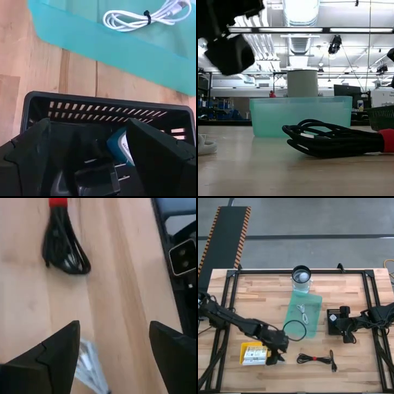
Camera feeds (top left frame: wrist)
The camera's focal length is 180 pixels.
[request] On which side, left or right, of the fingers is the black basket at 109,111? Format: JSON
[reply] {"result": "right"}
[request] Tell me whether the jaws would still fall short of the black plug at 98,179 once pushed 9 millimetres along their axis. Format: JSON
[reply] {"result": true}
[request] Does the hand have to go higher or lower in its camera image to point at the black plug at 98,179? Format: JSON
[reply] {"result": "down"}
